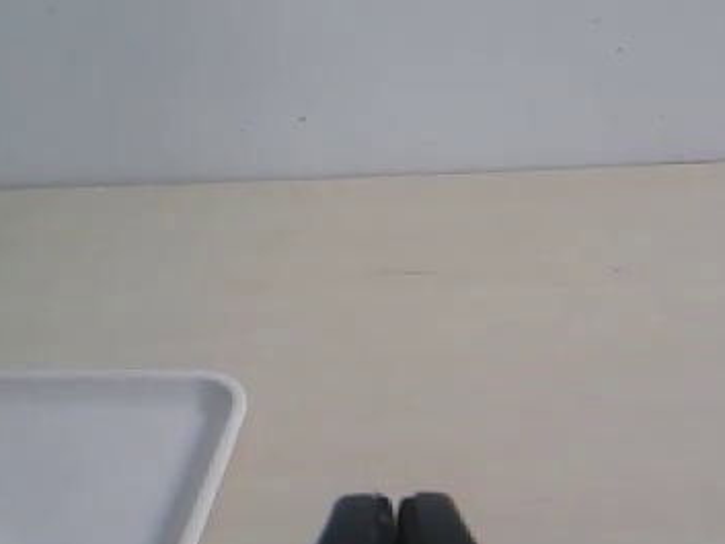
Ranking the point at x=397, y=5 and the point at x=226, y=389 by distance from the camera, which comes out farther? The point at x=397, y=5
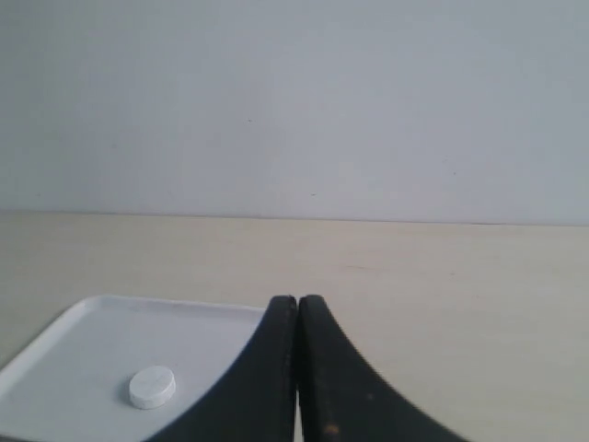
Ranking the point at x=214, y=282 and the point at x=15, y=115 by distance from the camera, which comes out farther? The point at x=15, y=115
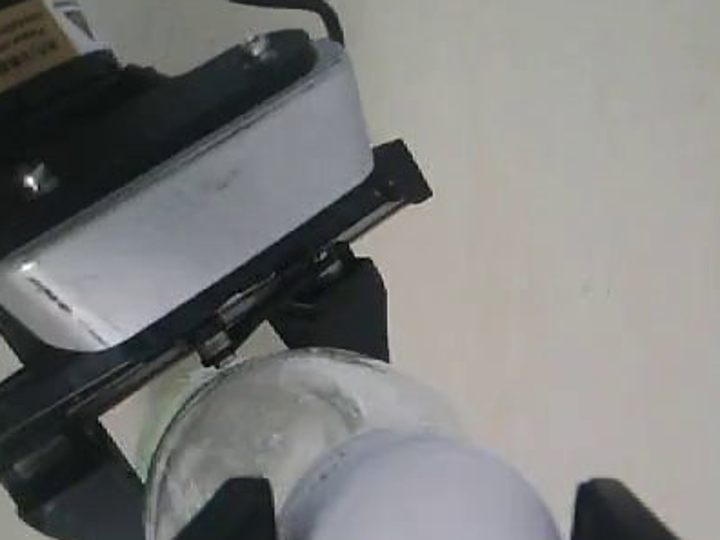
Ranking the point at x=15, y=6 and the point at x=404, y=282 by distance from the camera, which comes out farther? The point at x=404, y=282
